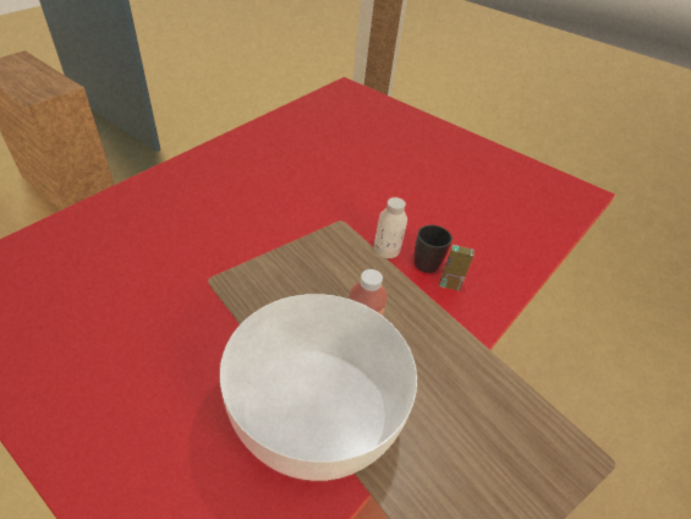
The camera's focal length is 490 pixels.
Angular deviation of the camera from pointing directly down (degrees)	46 degrees
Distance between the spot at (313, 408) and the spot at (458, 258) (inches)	13 inches
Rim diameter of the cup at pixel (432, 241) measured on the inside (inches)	2 inches
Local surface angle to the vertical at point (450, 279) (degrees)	0 degrees
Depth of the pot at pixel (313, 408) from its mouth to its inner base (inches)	4 inches
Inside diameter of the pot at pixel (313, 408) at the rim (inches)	9 inches
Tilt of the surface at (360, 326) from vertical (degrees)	7 degrees
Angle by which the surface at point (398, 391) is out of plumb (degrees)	17 degrees
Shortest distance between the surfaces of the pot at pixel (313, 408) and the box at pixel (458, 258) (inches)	8 inches
